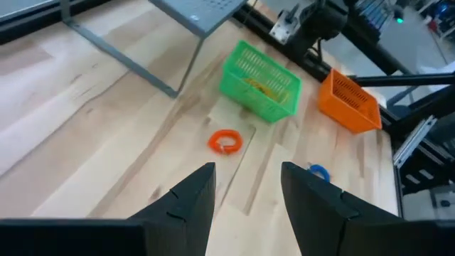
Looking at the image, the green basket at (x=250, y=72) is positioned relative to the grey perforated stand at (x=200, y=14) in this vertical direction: down.
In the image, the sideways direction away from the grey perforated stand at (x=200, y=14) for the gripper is right.
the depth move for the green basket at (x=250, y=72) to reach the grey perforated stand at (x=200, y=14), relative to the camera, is closer
